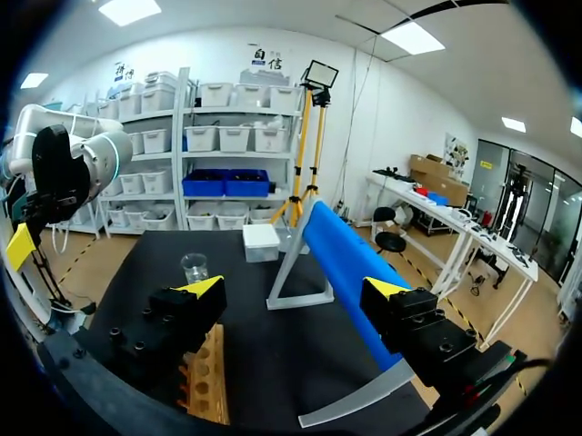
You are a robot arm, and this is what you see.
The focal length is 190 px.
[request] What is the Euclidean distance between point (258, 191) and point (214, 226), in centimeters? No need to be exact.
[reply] 60cm
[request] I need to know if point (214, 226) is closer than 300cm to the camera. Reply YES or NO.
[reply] YES
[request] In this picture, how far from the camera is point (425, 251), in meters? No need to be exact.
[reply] 1.82m
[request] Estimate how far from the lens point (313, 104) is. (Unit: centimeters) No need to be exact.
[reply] 180cm
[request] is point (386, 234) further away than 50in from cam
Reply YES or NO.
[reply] YES
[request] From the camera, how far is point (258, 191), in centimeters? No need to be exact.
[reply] 177cm
